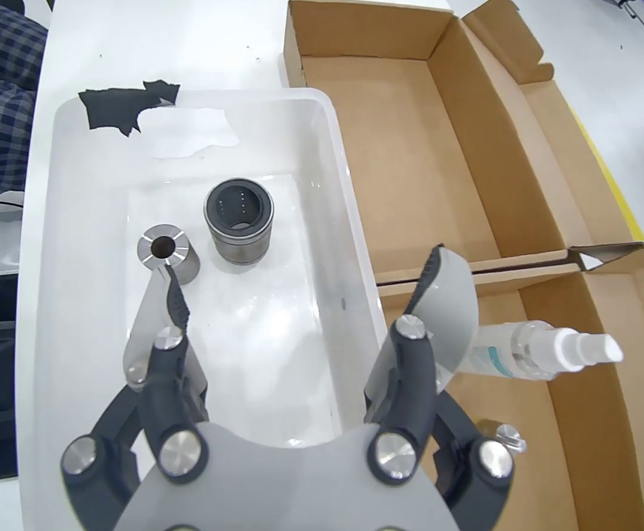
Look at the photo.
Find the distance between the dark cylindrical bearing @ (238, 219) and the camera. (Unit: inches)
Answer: 9.4
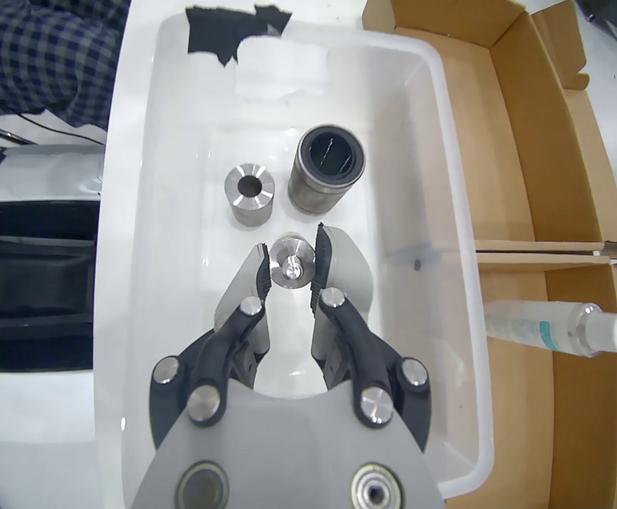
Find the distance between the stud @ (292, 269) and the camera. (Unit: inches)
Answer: 4.8
